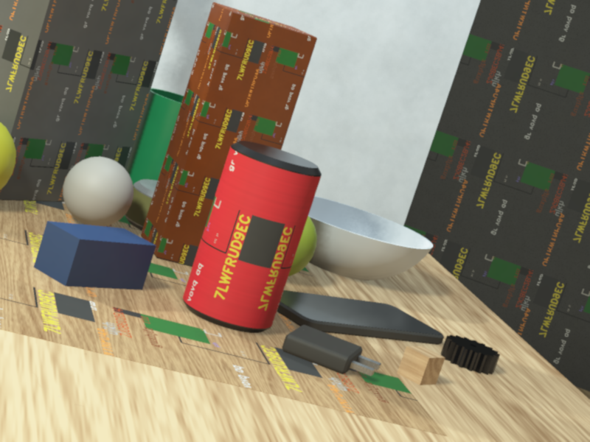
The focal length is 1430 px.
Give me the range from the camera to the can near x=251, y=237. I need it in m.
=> 0.97m.
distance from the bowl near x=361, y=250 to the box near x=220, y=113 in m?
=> 0.21m.
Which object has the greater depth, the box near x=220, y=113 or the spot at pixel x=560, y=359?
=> The spot at pixel x=560, y=359.
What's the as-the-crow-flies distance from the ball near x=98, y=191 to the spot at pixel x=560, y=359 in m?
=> 3.25m.
